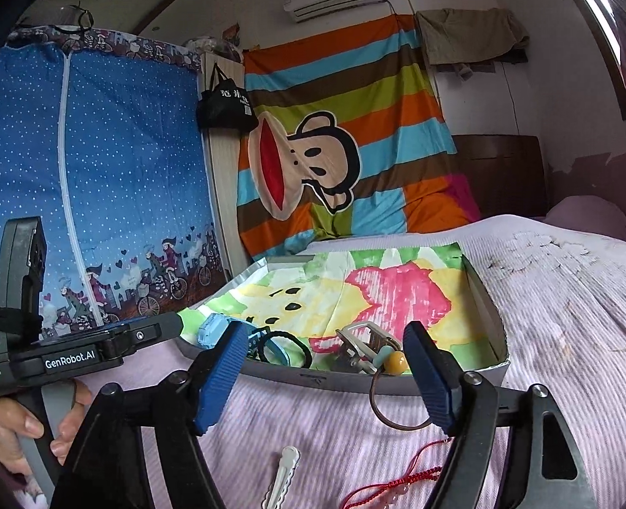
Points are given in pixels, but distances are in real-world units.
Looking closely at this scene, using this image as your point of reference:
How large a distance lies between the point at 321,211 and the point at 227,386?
1.290 metres

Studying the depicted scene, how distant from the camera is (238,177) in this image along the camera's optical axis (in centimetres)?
145.1

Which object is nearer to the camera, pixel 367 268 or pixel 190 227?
pixel 367 268

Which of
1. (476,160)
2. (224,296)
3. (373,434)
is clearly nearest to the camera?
(373,434)

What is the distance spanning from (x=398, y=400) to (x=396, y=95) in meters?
1.608

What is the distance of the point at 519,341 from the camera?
0.180m

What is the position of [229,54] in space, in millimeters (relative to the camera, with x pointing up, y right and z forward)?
(1325, -564, 1271)

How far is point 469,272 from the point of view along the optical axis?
12.15 inches

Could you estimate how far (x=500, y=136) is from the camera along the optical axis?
1152 millimetres

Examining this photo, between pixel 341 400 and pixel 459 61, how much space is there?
5.888 ft

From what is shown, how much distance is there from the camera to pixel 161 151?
2.940 ft

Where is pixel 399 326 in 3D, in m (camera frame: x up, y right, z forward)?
(-0.081, 0.097, 0.272)

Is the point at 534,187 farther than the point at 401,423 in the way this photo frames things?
Yes

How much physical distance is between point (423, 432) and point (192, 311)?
0.950ft

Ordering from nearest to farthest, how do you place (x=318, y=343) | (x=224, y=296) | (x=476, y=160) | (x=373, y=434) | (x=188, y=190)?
(x=373, y=434)
(x=318, y=343)
(x=224, y=296)
(x=188, y=190)
(x=476, y=160)

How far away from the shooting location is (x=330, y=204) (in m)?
1.386

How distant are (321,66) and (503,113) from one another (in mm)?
1218

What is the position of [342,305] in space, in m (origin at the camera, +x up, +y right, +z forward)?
(-0.067, 0.039, 0.338)

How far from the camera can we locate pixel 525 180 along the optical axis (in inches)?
44.65

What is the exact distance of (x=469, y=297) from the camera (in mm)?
282

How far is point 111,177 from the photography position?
0.700 metres

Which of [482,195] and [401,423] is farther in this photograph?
[482,195]
